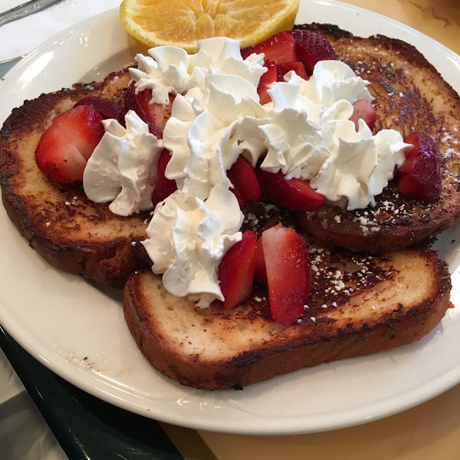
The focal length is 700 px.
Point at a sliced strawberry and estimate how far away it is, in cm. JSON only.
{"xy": [286, 273], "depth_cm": 26.1}
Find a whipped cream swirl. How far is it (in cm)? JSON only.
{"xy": [123, 166], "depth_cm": 27.6}
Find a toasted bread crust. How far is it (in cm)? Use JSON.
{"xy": [296, 344], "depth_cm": 25.3}
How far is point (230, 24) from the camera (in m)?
0.359
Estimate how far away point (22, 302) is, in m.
0.266
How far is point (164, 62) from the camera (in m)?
0.305
